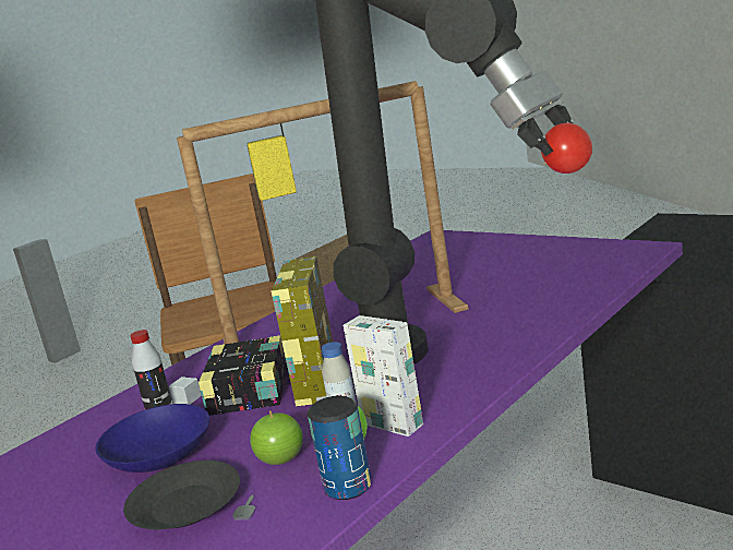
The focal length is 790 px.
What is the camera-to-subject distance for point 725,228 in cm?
214.2

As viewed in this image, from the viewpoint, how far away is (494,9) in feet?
3.692

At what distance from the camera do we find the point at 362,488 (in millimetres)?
1036

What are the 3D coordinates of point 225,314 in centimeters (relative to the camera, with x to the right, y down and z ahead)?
(-27.4, 7.7, 152.7)

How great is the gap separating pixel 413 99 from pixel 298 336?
0.540 metres

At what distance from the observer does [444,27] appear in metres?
1.155

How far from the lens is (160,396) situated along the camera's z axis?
134.9cm

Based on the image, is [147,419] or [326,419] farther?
[147,419]

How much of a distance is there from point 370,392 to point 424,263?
0.776 metres

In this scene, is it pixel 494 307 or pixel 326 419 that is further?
pixel 494 307

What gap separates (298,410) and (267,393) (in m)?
0.063

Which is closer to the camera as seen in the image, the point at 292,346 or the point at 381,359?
the point at 381,359

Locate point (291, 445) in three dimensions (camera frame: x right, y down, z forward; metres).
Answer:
(-0.106, 0.242, 1.119)

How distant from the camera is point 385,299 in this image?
1.368 meters

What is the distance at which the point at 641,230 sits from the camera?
7.351 feet

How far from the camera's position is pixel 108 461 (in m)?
1.148

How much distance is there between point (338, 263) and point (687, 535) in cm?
117.9
